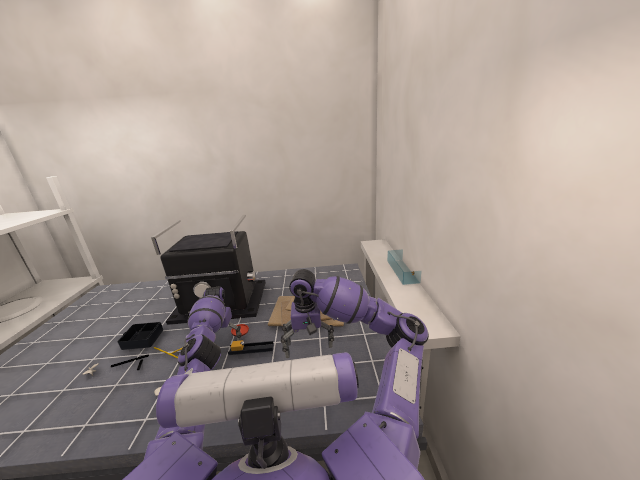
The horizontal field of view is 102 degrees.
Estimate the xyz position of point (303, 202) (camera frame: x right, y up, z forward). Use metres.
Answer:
(-0.130, 0.297, 2.041)

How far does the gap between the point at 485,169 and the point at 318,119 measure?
52.95 inches

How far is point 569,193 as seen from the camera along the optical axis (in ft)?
1.698

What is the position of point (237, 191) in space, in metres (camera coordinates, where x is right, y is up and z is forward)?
(-0.634, 0.373, 1.984)

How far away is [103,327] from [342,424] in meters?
1.318

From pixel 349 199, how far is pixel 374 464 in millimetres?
1778

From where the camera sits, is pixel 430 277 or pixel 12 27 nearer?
pixel 430 277

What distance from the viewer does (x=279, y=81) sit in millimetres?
1731

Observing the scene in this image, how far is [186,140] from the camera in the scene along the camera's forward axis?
6.018 ft

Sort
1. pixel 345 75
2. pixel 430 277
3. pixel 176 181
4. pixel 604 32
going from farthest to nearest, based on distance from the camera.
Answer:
pixel 176 181
pixel 345 75
pixel 430 277
pixel 604 32

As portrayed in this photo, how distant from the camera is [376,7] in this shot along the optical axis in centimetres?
161.1

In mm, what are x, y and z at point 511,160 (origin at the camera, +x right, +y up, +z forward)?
(488, 203, 658)

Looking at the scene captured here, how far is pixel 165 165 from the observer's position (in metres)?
1.888

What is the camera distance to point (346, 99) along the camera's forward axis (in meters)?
1.790

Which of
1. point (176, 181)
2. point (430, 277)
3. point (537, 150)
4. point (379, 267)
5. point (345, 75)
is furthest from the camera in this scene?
point (176, 181)

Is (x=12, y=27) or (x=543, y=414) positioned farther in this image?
(x=12, y=27)

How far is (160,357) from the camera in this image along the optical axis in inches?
44.24

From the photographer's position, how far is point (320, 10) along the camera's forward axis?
63.08 inches

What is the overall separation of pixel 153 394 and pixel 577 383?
4.119 ft

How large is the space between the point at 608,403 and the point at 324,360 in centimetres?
53.3

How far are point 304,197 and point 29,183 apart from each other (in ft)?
6.587

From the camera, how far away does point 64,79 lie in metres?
1.666

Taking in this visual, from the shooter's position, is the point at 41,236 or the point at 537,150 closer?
the point at 537,150
